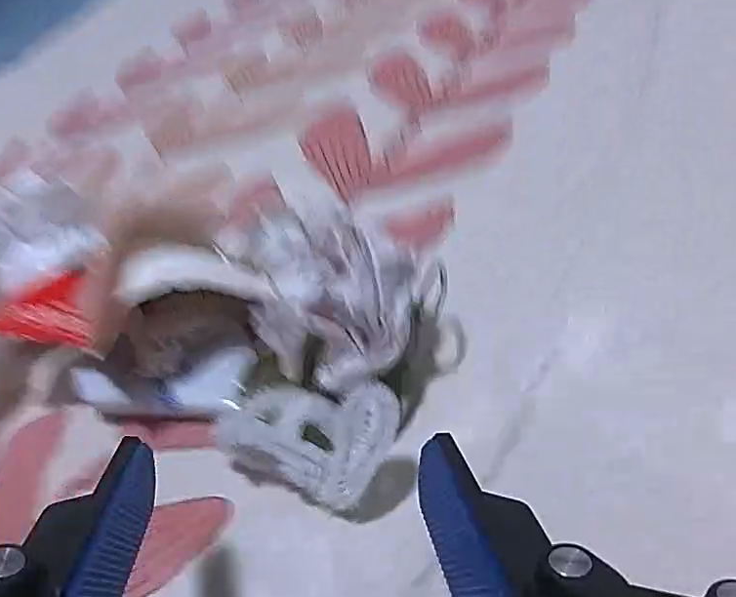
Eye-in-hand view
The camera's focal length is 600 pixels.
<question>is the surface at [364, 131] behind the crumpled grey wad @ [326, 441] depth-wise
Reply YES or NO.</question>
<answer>YES</answer>
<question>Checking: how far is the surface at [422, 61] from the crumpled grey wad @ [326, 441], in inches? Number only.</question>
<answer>10.1</answer>
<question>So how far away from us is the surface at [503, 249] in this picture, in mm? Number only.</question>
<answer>216</answer>
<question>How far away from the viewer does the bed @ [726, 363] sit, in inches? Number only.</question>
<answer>6.3</answer>
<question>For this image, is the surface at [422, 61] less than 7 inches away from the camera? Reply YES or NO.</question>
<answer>NO</answer>
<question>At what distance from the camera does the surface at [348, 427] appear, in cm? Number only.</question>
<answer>15.9</answer>
